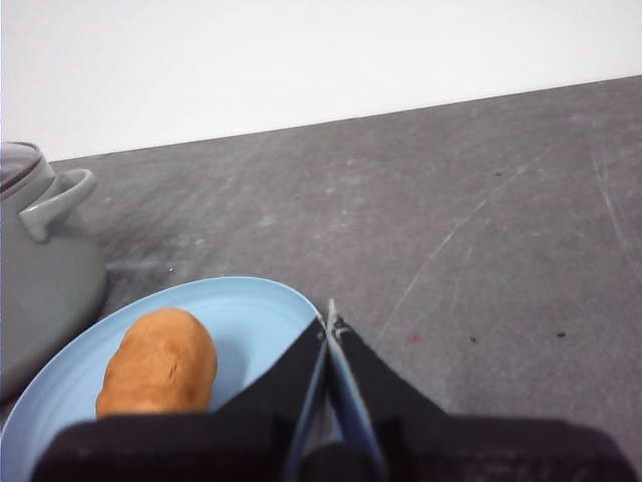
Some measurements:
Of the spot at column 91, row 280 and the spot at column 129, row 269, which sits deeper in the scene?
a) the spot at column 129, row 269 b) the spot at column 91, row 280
a)
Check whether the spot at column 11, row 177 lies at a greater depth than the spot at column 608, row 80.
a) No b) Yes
a)
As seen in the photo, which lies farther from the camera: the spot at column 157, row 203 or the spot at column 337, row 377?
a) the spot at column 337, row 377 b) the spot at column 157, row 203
b)
